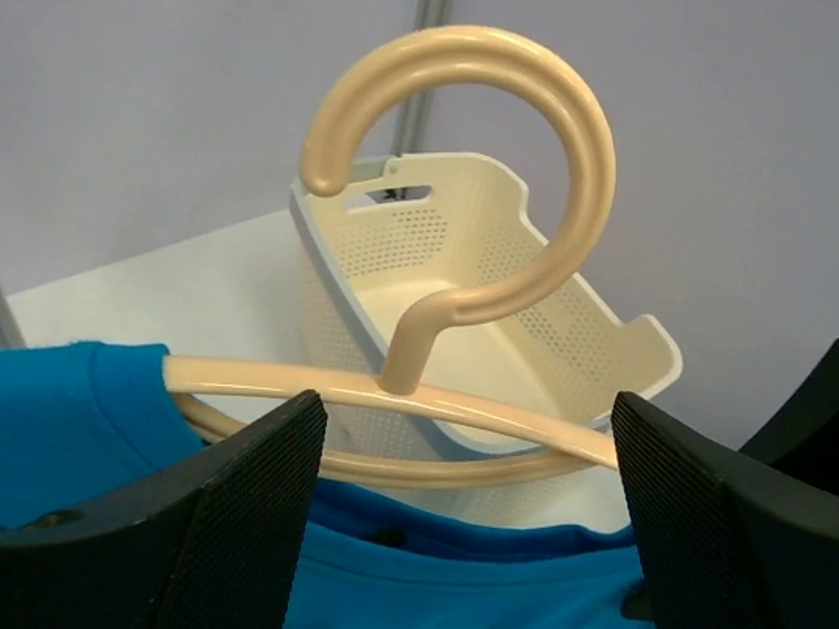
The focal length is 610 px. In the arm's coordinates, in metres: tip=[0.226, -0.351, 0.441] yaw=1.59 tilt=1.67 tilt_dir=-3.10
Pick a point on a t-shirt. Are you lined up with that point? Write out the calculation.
T-shirt: pixel (414, 601)
Spot straight below the gripper: (437, 488)
Offset right in the picture ≈ 0.003 m
Offset up in the picture ≈ -0.014 m
Picture right, in the arm's axes = (cos(yaw), sin(yaw)) = (cos(1.59), sin(1.59)) = (-0.019, 1.000)
Picture up, in the arm's axes = (-sin(yaw), cos(yaw)) = (-1.000, -0.019)
Move = offset right × picture right + offset up × picture up = 0.003 × (-0.019, 1.000) + (-0.014) × (-1.000, -0.019) = (0.014, 0.003) m
Target = tip + move = (0.226, -0.351) + (0.014, 0.003) = (0.240, -0.348) m
Length of the move = √(0.014² + 0.003²) = 0.014 m
Lined up (within 0.02 m)? 0.014 < 0.02, so yes
